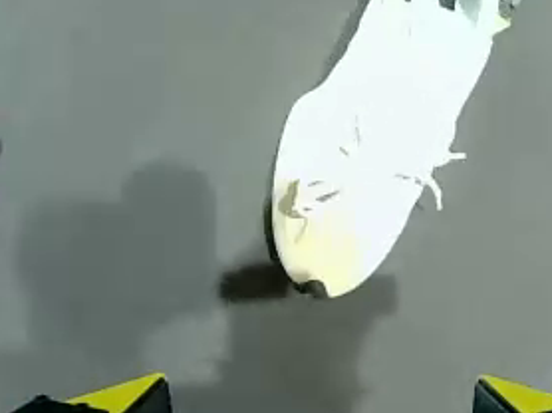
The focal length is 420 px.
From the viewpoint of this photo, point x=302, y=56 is 13.0 in away.
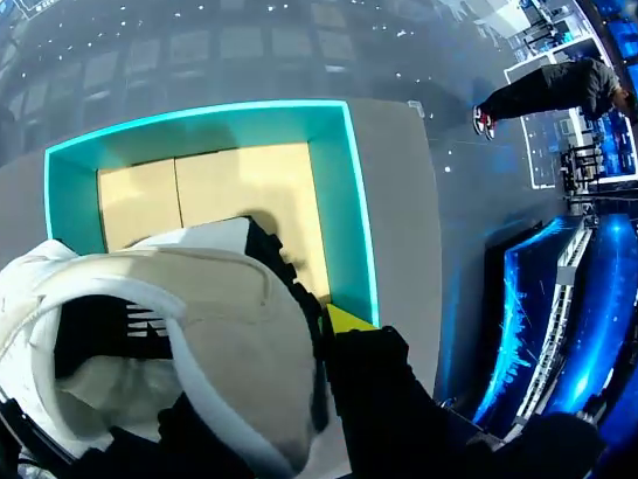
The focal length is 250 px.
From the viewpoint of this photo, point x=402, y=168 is 17.9 in away.
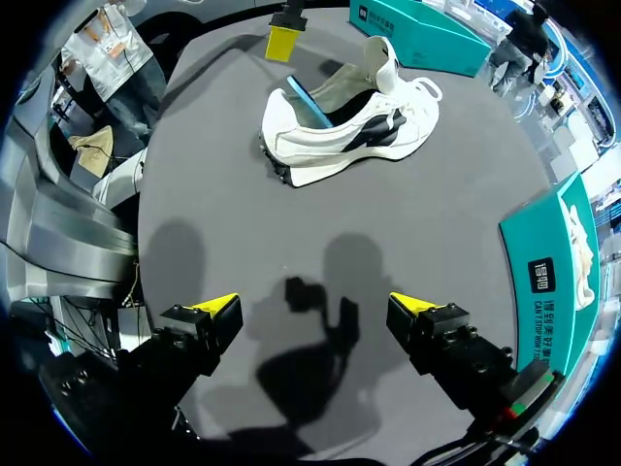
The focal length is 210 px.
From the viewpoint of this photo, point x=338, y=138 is 8.1 in away.
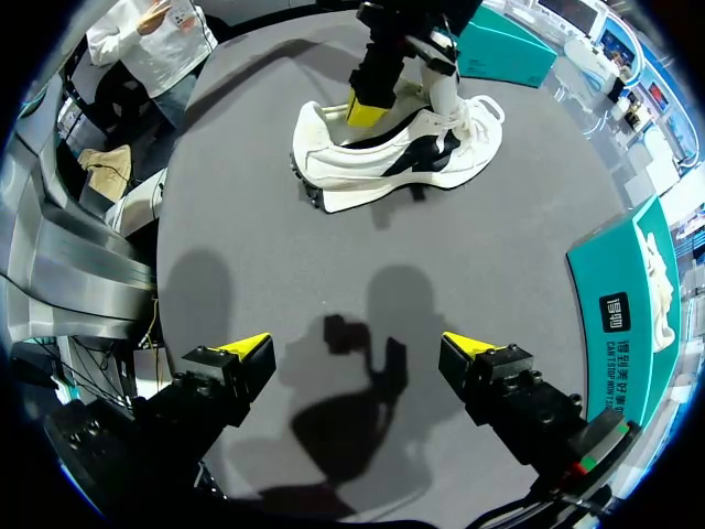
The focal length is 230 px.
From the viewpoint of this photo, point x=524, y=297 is 9.4 in away.
